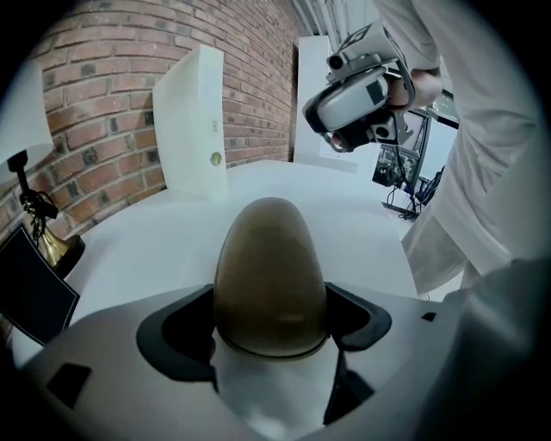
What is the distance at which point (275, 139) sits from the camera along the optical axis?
919 mm

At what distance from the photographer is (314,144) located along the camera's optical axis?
3.486 feet

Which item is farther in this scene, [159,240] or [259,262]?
[159,240]

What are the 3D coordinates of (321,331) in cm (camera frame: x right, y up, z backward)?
(3.6, -8.4, -7.8)

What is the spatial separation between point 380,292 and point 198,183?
0.374 m

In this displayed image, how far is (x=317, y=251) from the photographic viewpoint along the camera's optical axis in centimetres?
16.2

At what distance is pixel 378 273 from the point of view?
0.428 ft

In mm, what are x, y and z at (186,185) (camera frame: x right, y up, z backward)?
(-226, 91, -291)

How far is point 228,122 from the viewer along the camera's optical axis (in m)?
0.498

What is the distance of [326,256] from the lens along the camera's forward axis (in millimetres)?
155

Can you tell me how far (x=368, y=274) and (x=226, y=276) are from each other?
156mm

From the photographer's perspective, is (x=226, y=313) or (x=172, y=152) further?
(x=172, y=152)

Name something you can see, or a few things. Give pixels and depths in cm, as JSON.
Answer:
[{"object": "case", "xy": [271, 268], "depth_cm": 9.3}]

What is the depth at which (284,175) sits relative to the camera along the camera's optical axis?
476mm

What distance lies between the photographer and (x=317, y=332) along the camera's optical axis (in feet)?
0.248

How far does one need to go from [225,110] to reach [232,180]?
1.196ft

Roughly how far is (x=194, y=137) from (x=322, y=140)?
114.0 cm

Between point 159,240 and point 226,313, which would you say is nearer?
point 226,313
